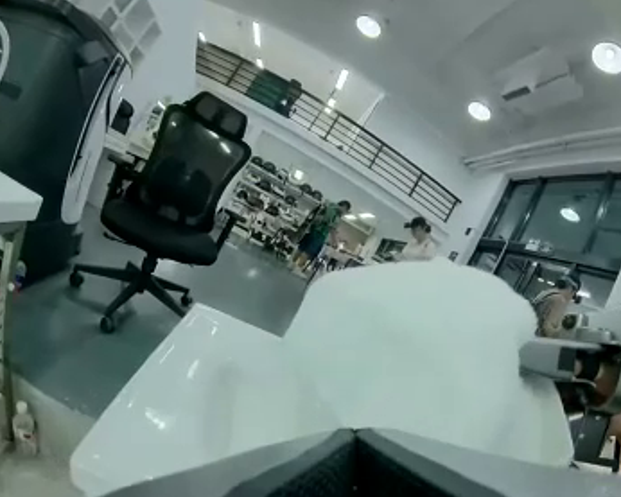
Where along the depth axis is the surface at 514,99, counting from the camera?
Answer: Around 424.2cm
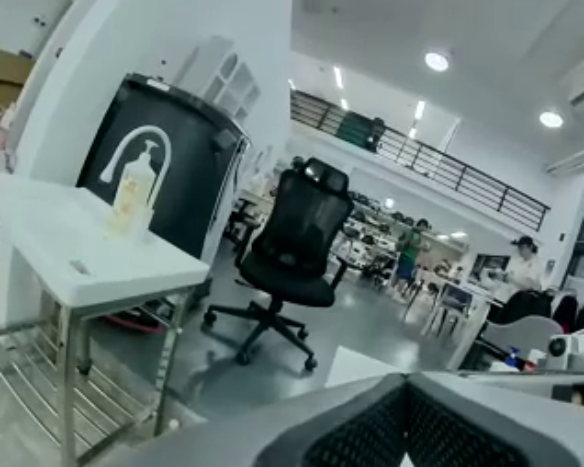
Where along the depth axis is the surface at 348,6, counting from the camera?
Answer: Around 519.7cm
